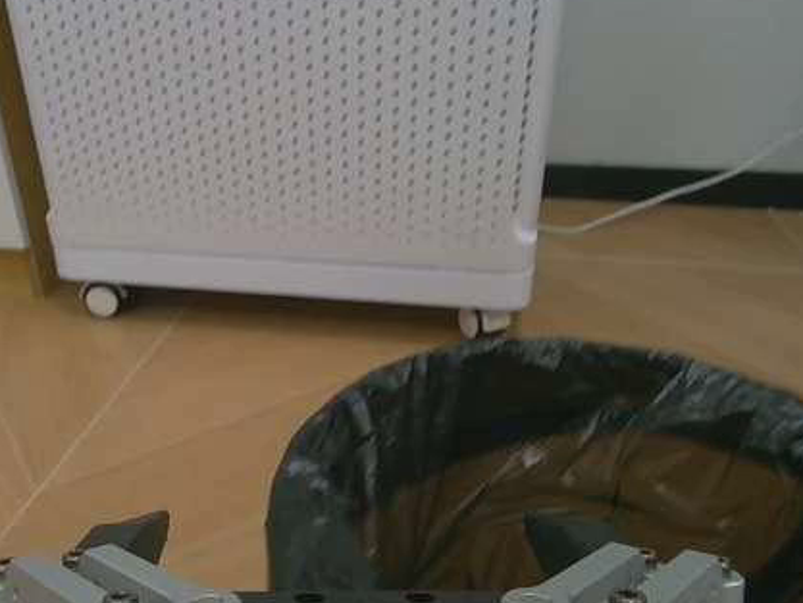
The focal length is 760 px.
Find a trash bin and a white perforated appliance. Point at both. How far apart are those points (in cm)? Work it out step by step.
Trash bin: at (411, 486), depth ≈ 35.8 cm
White perforated appliance: at (287, 79), depth ≈ 74.3 cm
Gap across the image ≈ 33.8 cm
Depth gap = 74.3 − 35.8 = 38.5 cm
Straight-line distance = √(gap across the image² + depth gap²) = √(33.8² + 38.5²) = 51.2 cm
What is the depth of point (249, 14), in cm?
71.9
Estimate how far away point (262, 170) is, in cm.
79.7
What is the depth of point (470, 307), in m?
0.827
